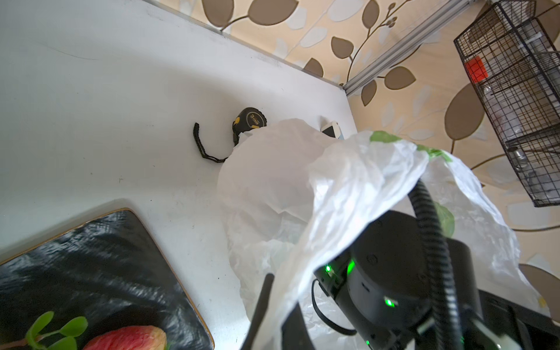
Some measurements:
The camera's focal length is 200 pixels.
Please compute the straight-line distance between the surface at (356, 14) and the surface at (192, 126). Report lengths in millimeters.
494 mm
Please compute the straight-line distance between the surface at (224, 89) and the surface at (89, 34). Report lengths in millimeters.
202 mm
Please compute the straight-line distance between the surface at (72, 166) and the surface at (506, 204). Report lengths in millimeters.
841 mm
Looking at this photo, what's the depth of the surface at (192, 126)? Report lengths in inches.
13.1 in
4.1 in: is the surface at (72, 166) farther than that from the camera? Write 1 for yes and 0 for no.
1
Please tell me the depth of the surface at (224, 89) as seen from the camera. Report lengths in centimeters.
39.8 cm
